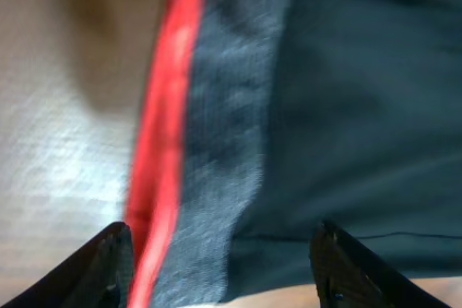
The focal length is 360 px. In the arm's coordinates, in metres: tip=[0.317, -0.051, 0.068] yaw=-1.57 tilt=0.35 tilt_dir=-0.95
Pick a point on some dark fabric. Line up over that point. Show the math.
Dark fabric: pixel (418, 134)
Spot straight below the gripper: (178, 151)
Offset right in the picture ≈ 0.140 m
Offset up in the picture ≈ -0.005 m (measured in the arm's xy plane; from this camera angle, the point appears above the landing spot)
Picture right, in the arm's axes = (cos(yaw), sin(yaw)) = (cos(-1.57), sin(-1.57)) = (0.001, -1.000)
Picture up, in the arm's axes = (-sin(yaw), cos(yaw)) = (1.000, 0.001)
Move = offset right × picture right + offset up × picture up = 0.140 × (0.001, -1.000) + (-0.005) × (1.000, 0.001) = (-0.005, -0.140) m
Target = tip + move = (0.317, -0.051) + (-0.005, -0.140) = (0.312, -0.191) m
Length of the move = √((-0.005)² + (-0.140)²) = 0.140 m
Lined up to begin with (within 0.02 m)? 0.140 ≥ 0.02, so no
